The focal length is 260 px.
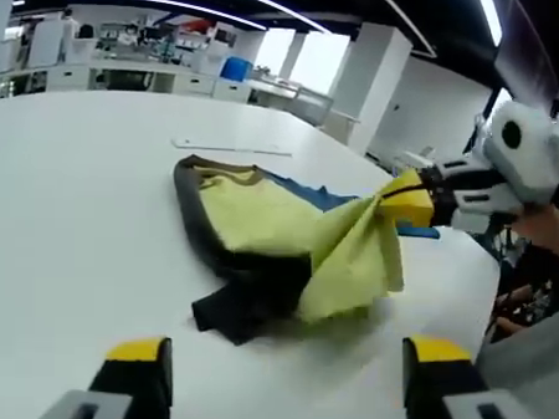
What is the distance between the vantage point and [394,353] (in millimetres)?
217

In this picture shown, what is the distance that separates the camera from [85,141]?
0.383 m

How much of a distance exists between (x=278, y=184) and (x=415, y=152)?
200.89 inches

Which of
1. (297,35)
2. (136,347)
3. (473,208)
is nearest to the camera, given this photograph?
(136,347)

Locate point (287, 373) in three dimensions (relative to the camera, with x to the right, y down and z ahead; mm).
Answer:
(6, 126, 173)

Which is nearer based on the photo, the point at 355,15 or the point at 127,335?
the point at 127,335

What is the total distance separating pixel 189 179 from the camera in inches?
13.00

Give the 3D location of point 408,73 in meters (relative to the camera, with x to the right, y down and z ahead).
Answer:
(2.679, -2.932, 4.539)

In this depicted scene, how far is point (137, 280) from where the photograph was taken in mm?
200

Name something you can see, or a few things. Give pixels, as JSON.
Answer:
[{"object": "garment", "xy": [286, 243]}, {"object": "table", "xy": [25, 214]}]

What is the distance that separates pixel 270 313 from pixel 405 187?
0.159 meters

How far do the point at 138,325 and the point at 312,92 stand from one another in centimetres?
302.0

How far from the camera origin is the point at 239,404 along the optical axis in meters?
0.140

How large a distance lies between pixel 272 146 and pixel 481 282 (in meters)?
0.604

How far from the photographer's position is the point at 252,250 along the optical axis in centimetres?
24.6

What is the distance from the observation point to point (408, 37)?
146.45 inches

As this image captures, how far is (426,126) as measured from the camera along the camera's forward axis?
4.406 m

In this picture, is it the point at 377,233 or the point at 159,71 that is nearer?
the point at 377,233
